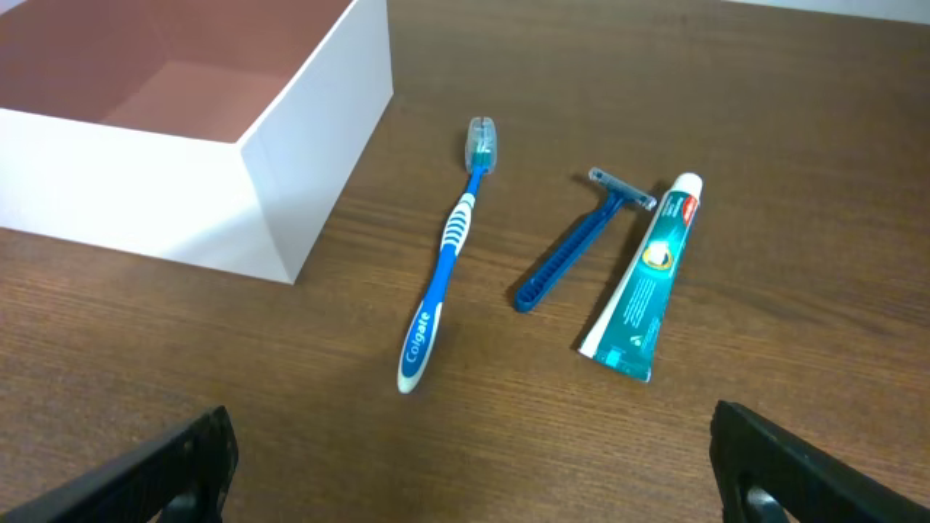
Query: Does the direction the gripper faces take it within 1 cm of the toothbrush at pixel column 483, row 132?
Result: No.
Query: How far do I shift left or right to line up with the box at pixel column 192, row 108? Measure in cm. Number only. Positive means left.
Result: 20.3
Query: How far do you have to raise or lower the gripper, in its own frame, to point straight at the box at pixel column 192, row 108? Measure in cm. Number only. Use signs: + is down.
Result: -2.9
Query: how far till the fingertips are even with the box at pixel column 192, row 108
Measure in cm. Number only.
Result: 29.2
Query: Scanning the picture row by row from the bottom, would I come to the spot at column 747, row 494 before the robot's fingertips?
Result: Yes.
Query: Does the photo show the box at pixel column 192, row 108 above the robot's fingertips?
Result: Yes.
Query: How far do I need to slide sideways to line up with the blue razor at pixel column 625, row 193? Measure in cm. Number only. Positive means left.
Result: -10.0
